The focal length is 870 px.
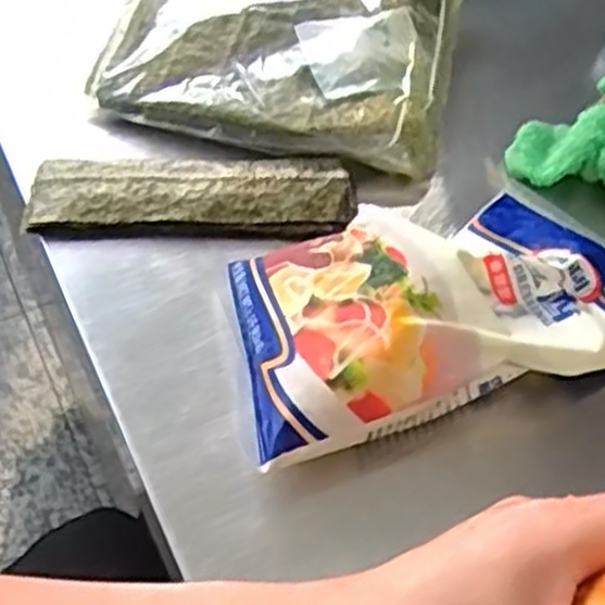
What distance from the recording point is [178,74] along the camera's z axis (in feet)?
1.873

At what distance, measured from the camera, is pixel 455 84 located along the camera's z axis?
601 mm

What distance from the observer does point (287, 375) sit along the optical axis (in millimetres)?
415

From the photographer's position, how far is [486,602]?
0.259 m

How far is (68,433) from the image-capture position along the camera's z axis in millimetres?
1367

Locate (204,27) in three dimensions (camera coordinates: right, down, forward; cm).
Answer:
(-6.8, -19.1, 59.3)

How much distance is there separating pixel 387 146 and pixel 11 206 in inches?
53.50

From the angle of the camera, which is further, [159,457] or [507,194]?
[507,194]

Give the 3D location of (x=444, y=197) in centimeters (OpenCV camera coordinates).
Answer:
(8.9, -6.6, 54.6)

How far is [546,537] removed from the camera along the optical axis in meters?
0.264

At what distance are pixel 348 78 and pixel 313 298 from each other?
0.652 feet

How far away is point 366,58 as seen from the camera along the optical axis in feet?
1.899

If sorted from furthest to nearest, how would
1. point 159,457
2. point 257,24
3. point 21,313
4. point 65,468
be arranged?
1. point 21,313
2. point 65,468
3. point 257,24
4. point 159,457

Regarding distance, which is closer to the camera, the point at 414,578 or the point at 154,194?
the point at 414,578

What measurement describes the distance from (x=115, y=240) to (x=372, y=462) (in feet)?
0.661

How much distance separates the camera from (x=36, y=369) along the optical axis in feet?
4.681

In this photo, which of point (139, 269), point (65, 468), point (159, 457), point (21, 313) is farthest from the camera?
point (21, 313)

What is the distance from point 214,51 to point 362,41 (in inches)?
4.00

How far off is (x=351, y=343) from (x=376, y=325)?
0.049 feet

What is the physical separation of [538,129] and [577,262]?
12.1 cm

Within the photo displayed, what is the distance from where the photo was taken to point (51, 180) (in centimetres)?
52.5

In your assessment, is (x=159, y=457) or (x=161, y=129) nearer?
(x=159, y=457)

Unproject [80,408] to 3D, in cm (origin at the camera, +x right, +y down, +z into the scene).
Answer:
(-35.0, 16.7, 137.8)
